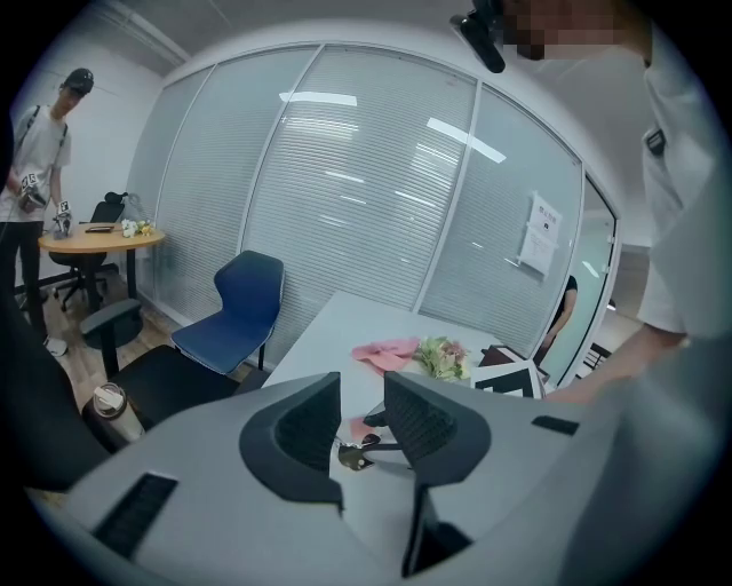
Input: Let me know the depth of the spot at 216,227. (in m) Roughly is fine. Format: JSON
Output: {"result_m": 0.87}
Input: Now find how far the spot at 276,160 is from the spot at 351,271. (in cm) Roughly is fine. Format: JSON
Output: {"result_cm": 77}
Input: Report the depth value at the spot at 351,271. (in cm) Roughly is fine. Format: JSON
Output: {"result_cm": 90}
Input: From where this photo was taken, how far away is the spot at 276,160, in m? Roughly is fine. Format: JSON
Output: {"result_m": 0.77}
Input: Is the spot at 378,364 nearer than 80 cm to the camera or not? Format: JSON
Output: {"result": true}
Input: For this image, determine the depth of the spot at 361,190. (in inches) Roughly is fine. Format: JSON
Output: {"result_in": 32}
